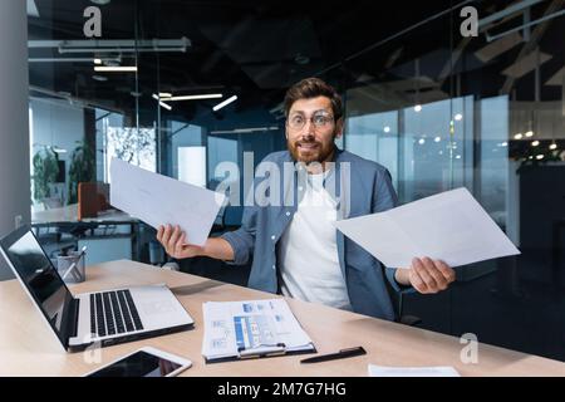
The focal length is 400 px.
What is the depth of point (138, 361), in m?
0.850
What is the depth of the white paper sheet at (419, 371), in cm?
83.1
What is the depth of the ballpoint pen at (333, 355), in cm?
89.9
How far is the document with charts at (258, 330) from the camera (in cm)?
103.8
